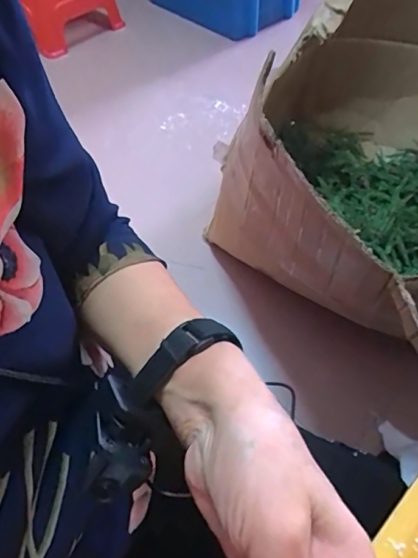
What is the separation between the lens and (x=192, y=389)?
0.792ft

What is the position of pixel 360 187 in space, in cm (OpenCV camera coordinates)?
(36.7, -22.3, 111.5)

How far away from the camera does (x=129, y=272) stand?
0.326 meters

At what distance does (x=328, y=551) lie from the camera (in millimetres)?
189

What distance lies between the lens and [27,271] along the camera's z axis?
262mm

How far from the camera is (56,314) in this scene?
0.289m

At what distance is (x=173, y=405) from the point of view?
249 mm

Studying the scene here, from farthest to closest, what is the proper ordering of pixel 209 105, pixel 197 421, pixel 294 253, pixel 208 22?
pixel 208 22 > pixel 209 105 > pixel 294 253 > pixel 197 421

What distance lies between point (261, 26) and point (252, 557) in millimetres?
1811

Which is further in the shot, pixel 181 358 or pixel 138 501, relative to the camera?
pixel 138 501

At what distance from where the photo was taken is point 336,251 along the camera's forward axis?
588 mm

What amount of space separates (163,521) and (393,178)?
0.973 meters

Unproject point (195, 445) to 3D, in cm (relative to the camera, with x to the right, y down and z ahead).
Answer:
(-0.6, 7.8, 22.6)

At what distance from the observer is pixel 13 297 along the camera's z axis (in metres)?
0.250

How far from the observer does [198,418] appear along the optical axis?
232 millimetres

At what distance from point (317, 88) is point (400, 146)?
287mm

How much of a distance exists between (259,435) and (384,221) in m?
0.798

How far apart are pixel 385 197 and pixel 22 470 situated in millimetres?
1022

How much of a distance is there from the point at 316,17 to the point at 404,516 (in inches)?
31.99

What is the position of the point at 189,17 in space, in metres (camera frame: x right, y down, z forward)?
(-0.074, -0.998, 1.718)

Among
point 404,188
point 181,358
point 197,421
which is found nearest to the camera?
point 197,421

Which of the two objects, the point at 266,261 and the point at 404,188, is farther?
the point at 404,188

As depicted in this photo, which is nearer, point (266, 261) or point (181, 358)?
point (181, 358)
